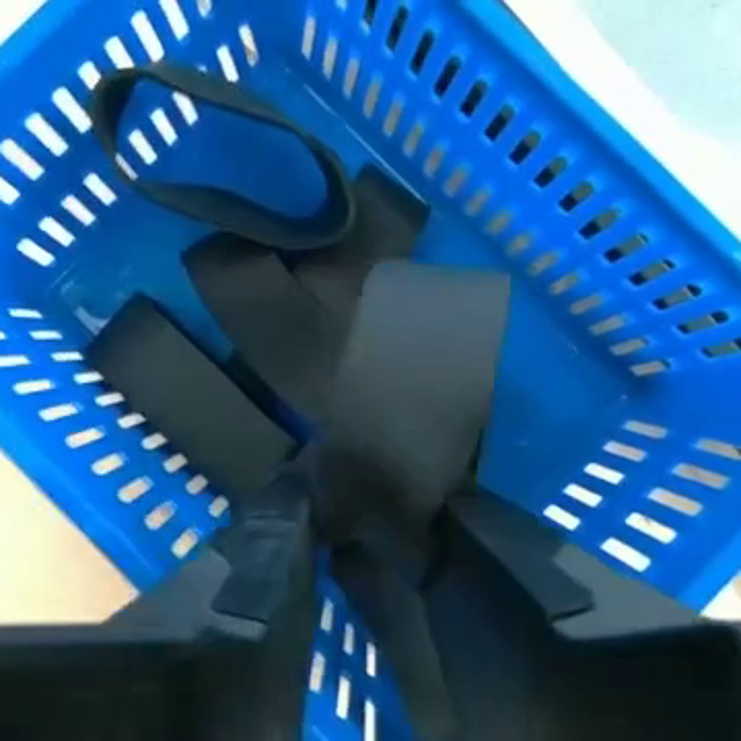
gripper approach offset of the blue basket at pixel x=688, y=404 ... 0.04 m
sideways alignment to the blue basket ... right by 0.07 m
